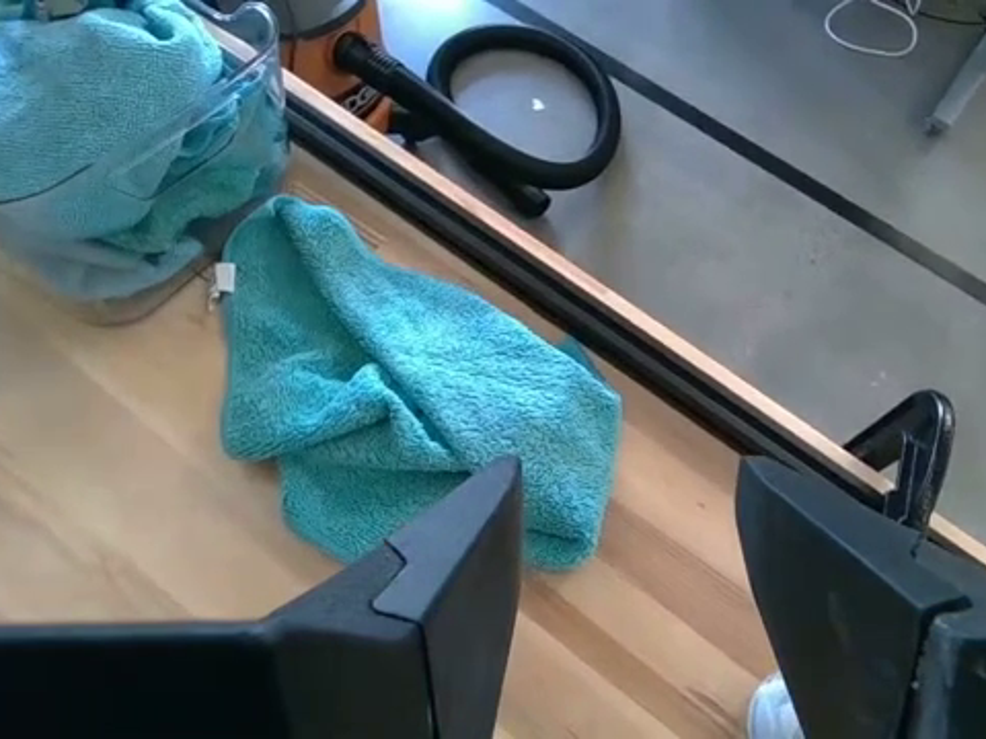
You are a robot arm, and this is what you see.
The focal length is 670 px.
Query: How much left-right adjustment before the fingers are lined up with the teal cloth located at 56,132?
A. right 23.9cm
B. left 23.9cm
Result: B
